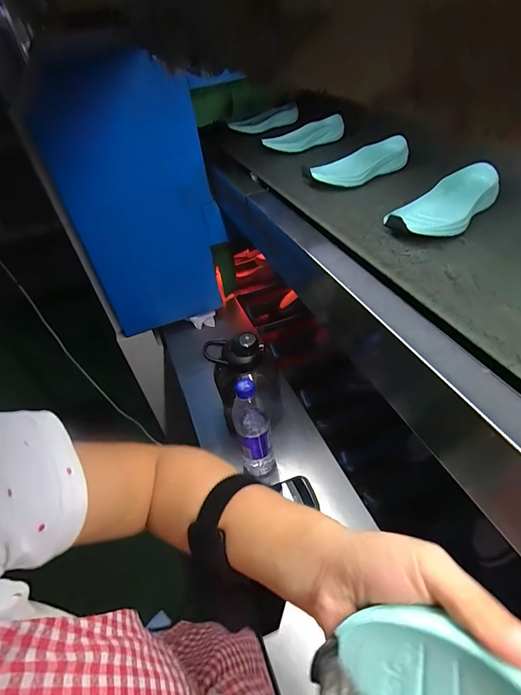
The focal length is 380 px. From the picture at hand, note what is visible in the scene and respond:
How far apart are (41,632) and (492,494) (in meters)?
0.584

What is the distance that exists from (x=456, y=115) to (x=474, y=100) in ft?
0.098

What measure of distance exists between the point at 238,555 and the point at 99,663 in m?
0.091

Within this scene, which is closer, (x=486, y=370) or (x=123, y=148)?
(x=486, y=370)

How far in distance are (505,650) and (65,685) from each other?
19.5 cm

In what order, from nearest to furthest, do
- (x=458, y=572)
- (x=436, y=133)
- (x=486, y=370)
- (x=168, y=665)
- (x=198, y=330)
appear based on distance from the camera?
1. (x=458, y=572)
2. (x=168, y=665)
3. (x=486, y=370)
4. (x=436, y=133)
5. (x=198, y=330)

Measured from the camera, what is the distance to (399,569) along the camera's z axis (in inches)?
7.27

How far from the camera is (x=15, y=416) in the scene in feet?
0.743

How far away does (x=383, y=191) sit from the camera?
61.9 cm

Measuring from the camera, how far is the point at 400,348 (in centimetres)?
62.8

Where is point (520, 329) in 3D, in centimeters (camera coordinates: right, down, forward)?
(24.2, -1.7, 35.0)

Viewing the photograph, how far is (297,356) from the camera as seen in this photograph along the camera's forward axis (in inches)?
43.69

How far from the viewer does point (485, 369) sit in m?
0.318

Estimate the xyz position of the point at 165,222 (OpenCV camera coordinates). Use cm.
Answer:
(-27.4, -36.0, 108.2)

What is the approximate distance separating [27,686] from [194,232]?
0.993 m

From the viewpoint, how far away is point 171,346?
112.4 centimetres

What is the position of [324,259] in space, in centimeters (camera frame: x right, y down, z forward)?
(8.1, -11.1, 47.5)

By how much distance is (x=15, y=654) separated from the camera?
0.164 meters

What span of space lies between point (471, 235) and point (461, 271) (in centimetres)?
9.3

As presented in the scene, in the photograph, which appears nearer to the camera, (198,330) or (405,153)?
(405,153)

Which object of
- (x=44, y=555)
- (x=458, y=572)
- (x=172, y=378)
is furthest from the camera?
(x=172, y=378)

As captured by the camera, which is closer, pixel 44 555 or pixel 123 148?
pixel 44 555

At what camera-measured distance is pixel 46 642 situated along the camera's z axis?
0.595 feet
